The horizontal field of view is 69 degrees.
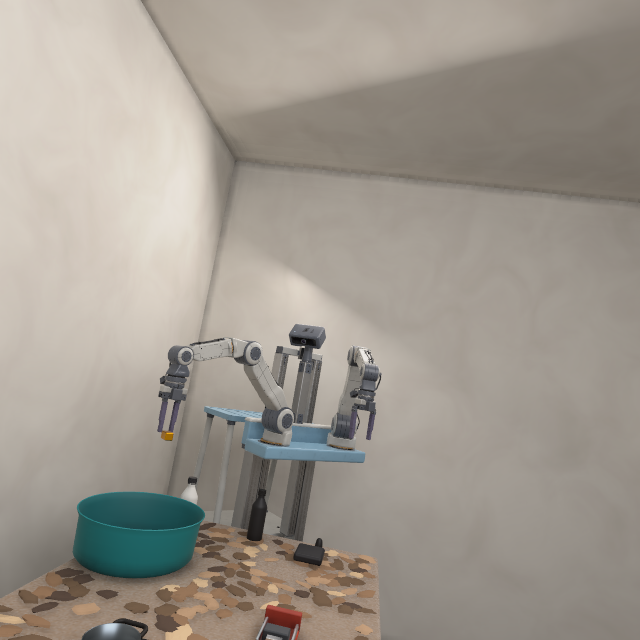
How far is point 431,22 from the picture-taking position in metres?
1.747

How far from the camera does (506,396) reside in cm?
273.1

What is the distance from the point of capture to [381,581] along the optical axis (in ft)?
8.689

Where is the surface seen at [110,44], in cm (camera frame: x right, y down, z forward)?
(-78.6, -103.4, 173.8)

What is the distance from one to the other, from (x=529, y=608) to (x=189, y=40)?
3.354 m

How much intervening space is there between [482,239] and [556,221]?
0.459 metres

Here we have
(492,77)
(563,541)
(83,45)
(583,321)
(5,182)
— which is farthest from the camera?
(583,321)

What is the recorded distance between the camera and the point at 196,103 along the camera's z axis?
249.0cm

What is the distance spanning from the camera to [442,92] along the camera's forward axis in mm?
2127

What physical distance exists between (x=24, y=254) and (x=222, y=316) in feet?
5.134

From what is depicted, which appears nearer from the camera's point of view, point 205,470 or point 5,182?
point 5,182

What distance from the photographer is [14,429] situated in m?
1.548

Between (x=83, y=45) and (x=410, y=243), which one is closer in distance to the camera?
(x=83, y=45)

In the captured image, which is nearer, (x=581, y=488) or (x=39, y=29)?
(x=39, y=29)

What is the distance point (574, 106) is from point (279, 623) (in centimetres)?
230.3

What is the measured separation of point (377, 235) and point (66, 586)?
2.396 meters

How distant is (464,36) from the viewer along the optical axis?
1.787 meters

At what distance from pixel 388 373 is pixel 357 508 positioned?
0.814m

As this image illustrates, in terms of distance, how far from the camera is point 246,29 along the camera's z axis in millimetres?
1941

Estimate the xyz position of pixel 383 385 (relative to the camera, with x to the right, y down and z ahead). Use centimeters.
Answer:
(38.7, 39.9, 281.9)

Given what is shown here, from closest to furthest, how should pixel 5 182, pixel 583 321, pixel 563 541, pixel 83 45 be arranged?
pixel 5 182 < pixel 83 45 < pixel 563 541 < pixel 583 321

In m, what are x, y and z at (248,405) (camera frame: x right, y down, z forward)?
(-0.447, 0.534, 2.892)

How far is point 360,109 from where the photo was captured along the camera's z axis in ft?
7.741
